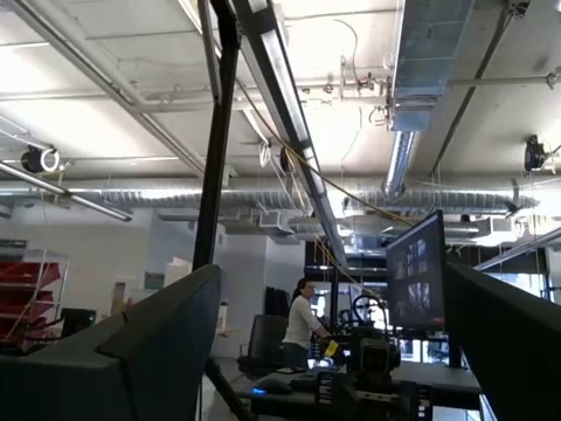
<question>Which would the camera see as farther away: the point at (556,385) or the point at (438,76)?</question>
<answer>the point at (438,76)</answer>
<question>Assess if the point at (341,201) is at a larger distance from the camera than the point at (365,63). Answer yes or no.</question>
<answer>yes</answer>
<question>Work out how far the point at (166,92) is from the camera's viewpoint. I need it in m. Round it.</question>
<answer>about 2.7 m</answer>
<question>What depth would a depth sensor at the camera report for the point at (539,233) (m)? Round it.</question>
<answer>about 3.4 m</answer>
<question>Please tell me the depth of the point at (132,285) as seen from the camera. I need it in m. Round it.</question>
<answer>about 4.3 m</answer>
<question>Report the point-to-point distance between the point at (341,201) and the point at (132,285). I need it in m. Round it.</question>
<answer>about 2.5 m</answer>
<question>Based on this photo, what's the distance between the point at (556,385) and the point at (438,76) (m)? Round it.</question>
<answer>about 2.0 m</answer>
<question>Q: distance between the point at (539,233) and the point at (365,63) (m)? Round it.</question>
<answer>about 2.5 m</answer>
